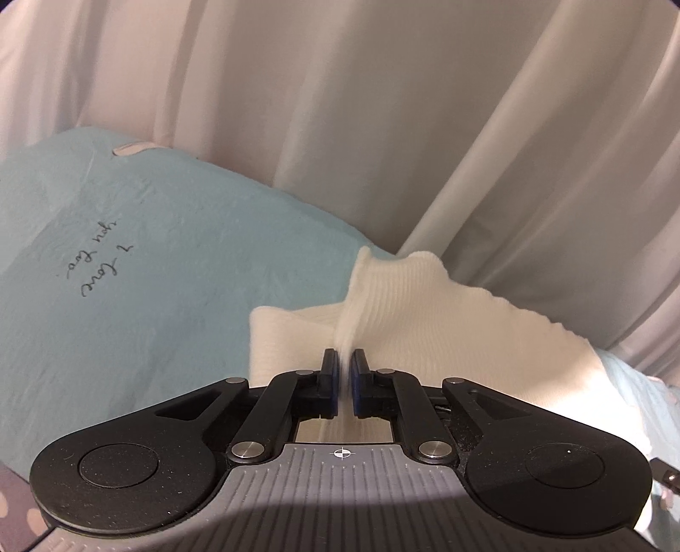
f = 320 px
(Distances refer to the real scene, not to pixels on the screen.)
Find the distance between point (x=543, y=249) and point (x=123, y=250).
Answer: 46.6 centimetres
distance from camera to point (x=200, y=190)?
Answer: 28.2 centimetres
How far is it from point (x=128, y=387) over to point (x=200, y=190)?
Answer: 21.1 centimetres
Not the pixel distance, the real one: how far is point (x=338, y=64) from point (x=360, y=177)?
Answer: 13.1 centimetres
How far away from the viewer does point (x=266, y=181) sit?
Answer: 36.2 centimetres
